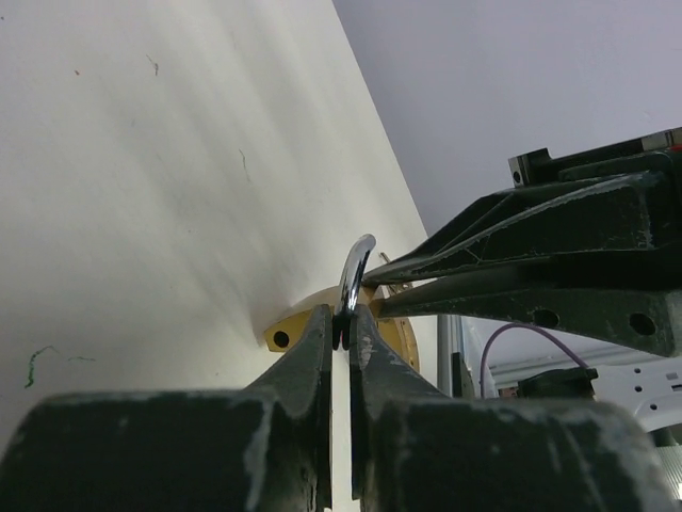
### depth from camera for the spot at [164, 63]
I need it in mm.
approx. 171 mm

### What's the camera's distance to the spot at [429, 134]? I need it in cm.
approx. 61.8 cm

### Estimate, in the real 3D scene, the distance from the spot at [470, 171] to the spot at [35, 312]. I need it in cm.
approx. 61.5 cm

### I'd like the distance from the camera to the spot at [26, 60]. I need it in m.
approx. 0.116 m

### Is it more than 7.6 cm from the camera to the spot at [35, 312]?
yes

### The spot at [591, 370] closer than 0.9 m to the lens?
yes

